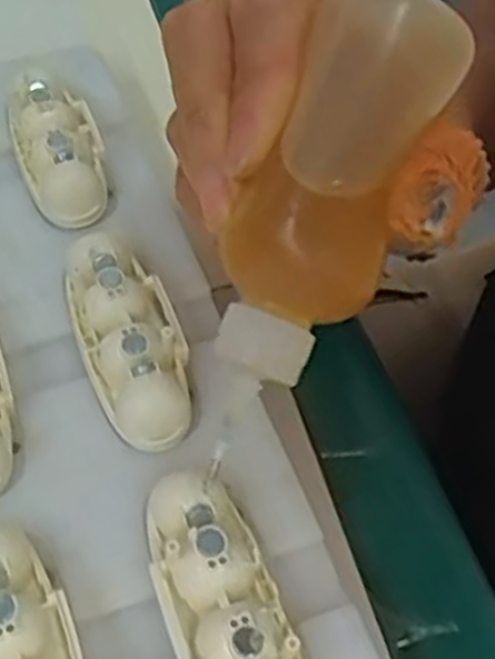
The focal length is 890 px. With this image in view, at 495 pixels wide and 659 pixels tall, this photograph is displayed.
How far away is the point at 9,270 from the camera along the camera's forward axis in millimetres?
248

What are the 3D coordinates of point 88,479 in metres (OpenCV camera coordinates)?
(-0.039, 0.036, 0.216)

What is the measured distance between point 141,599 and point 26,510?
0.03 meters

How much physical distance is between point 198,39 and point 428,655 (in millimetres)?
153

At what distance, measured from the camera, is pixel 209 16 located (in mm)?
202

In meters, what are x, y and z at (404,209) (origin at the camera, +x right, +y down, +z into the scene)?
(0.030, -0.024, 0.176)

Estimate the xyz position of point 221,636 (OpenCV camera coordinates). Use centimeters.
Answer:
(-0.6, 6.2, 18.8)

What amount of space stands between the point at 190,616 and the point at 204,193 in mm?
93

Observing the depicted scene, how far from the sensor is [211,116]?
0.20 metres

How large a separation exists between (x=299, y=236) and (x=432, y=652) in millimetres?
107

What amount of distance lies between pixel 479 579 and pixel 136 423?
9.5 centimetres

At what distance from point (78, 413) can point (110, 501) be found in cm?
2.5

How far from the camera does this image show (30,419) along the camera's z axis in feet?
0.73

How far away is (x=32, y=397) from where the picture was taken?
0.23 metres

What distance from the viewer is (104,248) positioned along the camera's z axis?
0.777ft

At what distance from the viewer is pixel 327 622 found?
20.3cm

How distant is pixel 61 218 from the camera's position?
9.90 inches

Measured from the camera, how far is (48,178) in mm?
249
